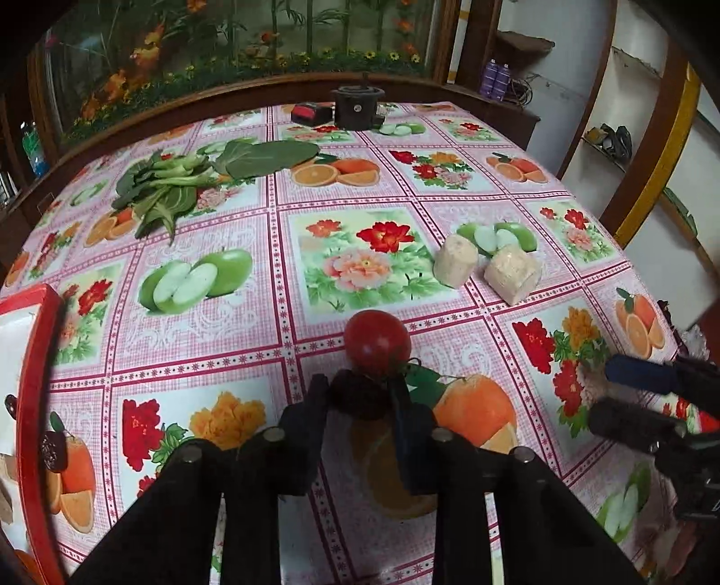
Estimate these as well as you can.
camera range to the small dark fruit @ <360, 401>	11.1 cm
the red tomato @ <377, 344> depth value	11.6 cm
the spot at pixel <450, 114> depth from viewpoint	38.2 cm
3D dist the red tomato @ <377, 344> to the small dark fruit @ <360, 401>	2.5 cm
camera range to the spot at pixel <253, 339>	13.9 cm
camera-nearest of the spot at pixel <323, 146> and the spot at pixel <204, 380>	The spot at pixel <204, 380>
